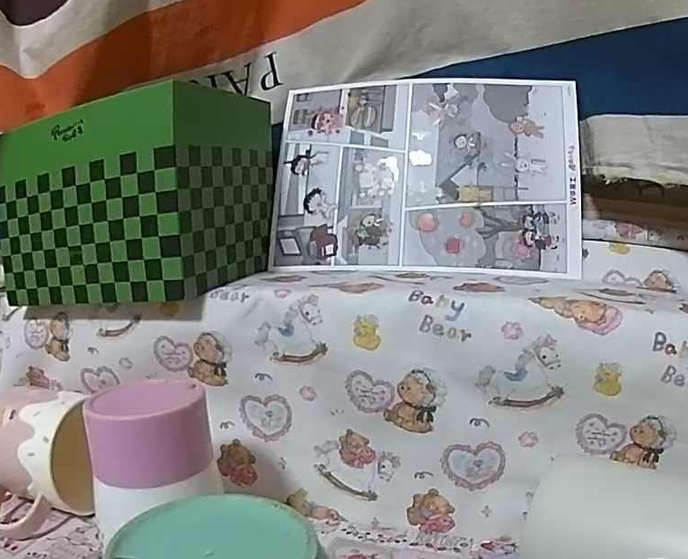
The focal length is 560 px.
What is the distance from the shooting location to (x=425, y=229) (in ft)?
1.268

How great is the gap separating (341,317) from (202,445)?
103mm

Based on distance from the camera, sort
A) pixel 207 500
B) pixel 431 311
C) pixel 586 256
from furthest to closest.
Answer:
pixel 586 256 > pixel 431 311 > pixel 207 500

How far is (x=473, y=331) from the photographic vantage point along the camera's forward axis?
0.920 feet

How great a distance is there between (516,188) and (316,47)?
20.1 cm

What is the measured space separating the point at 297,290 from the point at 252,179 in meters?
0.114

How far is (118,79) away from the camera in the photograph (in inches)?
16.50

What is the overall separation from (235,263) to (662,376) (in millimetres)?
274

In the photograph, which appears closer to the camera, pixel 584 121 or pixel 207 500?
pixel 207 500

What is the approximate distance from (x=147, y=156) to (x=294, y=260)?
14.4 cm

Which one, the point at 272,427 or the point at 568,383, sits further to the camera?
the point at 272,427

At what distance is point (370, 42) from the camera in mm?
416

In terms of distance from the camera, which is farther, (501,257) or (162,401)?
(501,257)

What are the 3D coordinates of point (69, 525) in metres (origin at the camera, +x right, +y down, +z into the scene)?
(-0.189, 0.153, 0.314)

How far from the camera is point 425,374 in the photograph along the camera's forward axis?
293mm

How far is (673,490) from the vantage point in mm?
198

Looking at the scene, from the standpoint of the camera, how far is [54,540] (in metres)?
0.294

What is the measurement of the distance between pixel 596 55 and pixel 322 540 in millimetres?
375

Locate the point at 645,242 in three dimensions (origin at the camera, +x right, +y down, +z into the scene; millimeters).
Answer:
(210, -35, 353)

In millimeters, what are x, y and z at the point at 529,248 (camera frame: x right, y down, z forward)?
(125, -25, 367)

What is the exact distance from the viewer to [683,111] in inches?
11.41

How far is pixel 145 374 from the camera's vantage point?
35.3 cm

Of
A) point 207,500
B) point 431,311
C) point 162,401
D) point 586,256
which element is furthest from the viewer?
point 586,256
